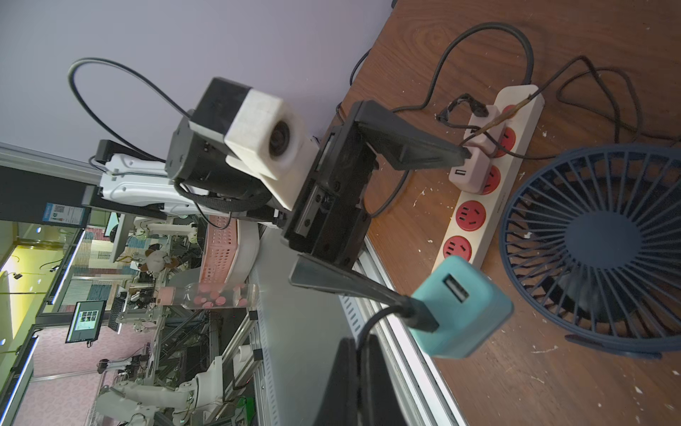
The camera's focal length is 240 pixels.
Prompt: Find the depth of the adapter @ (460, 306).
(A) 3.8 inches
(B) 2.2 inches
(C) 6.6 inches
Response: A

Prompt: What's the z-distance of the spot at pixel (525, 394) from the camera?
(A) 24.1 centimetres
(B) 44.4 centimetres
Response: A

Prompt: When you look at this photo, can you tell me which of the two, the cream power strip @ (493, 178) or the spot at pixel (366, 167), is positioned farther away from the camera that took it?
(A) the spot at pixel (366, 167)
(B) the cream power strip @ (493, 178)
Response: B

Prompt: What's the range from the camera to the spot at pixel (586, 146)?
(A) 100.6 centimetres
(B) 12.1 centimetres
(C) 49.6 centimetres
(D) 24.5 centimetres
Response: D

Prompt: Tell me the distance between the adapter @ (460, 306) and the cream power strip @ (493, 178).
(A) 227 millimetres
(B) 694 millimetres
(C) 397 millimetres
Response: A

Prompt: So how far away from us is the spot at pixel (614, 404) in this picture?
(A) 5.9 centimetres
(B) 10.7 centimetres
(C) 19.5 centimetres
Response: C

